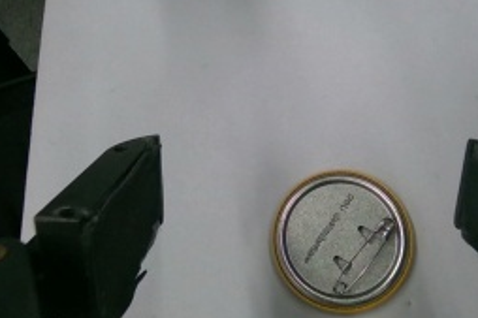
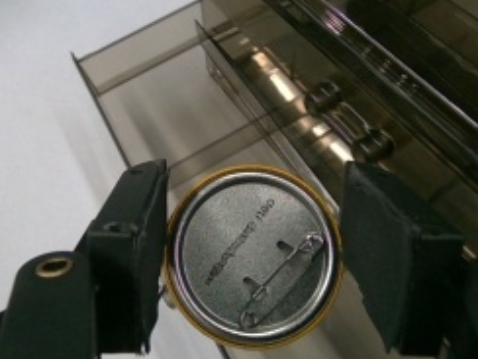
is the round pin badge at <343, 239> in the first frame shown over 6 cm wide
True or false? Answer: False.
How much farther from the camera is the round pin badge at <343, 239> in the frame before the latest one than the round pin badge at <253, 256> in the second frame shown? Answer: 4.5 cm.
